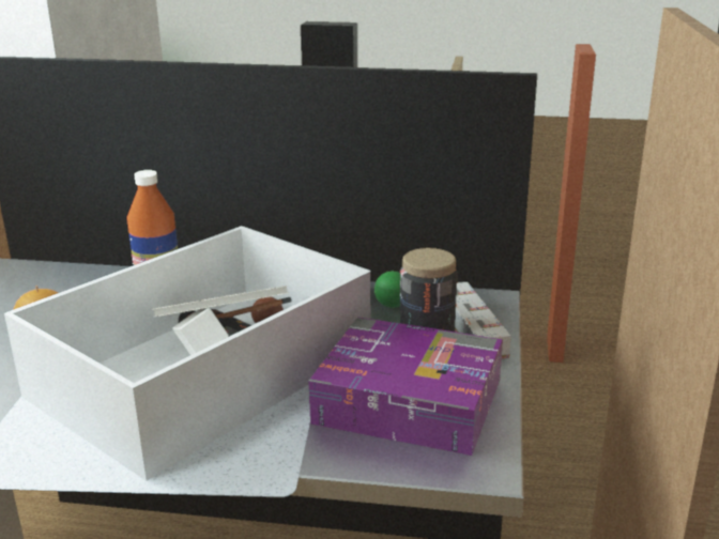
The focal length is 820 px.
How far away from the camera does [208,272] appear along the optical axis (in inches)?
48.83

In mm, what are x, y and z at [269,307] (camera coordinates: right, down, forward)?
(-125, 53, 1146)

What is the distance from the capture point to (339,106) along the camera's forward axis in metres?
1.448

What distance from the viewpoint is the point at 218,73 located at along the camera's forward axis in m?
1.461

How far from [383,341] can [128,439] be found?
1.095ft

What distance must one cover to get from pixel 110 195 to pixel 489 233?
0.725 metres

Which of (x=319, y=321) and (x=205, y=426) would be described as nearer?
(x=205, y=426)

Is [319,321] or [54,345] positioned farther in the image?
[319,321]

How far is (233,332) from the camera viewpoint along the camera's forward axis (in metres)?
1.096

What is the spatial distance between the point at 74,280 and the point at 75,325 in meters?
0.319

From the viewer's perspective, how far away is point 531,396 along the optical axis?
2.325 meters

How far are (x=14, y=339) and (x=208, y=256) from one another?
0.307 m

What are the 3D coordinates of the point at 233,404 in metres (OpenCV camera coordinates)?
(-0.149, 0.161, 0.983)

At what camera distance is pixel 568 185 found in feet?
7.409

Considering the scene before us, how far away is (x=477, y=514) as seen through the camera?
1.765 m

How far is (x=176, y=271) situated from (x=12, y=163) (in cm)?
61.0

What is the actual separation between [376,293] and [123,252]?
2.041 feet

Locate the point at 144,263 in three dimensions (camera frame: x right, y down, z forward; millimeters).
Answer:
(-296, -8, 1149)

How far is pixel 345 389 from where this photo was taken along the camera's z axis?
963mm

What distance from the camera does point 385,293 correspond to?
1.252 meters
